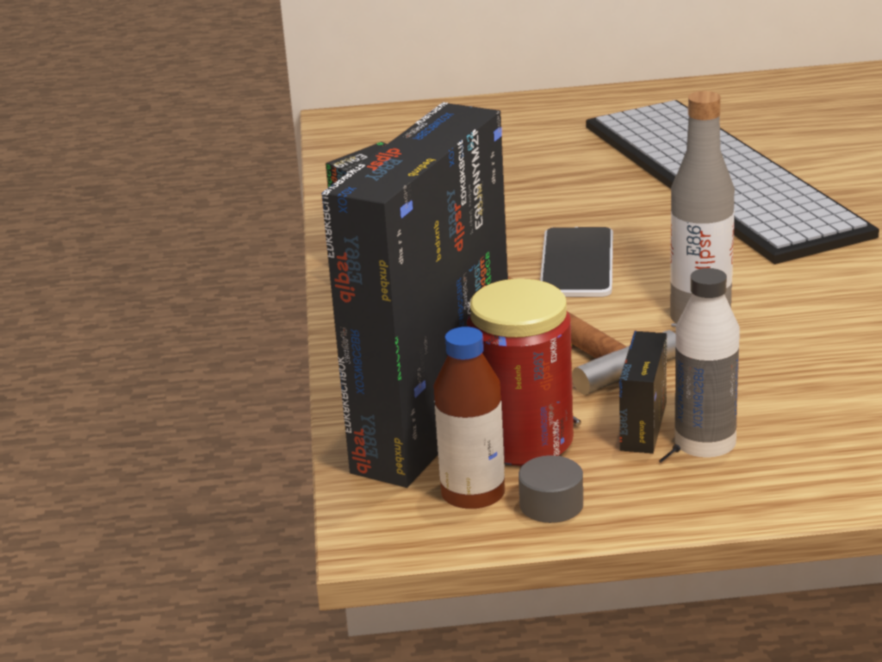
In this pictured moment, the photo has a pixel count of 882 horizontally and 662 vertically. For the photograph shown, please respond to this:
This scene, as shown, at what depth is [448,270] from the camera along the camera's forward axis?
1.448 metres

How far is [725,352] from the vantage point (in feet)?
4.670

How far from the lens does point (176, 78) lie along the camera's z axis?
4.950 m

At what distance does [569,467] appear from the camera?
4.623 feet

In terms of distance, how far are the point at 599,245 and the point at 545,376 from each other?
1.389 ft

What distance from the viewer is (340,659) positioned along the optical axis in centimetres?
262.3

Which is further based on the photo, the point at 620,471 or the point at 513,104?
the point at 513,104

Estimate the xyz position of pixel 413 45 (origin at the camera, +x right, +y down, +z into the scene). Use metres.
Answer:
(-0.036, -0.372, 2.218)

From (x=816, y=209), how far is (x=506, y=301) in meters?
0.555

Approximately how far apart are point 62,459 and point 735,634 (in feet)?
4.279

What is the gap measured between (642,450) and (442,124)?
1.086ft

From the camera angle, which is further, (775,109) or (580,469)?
(775,109)

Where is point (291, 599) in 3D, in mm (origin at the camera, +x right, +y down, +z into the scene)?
(-243, 436, 2762)

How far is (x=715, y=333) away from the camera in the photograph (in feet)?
4.642

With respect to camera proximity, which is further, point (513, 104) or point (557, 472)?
point (513, 104)

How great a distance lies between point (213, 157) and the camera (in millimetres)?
4410

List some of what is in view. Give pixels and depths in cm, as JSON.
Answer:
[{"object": "box", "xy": [642, 392], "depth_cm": 145.1}, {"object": "jar", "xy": [528, 364], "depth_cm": 142.0}]

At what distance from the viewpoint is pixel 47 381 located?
3.434m
